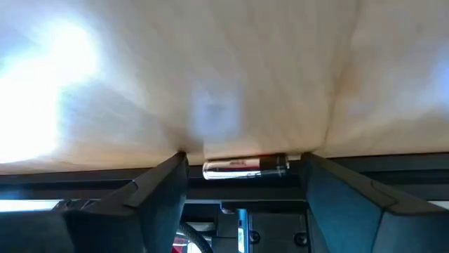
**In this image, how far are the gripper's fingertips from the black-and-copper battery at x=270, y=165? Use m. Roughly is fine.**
0.01 m

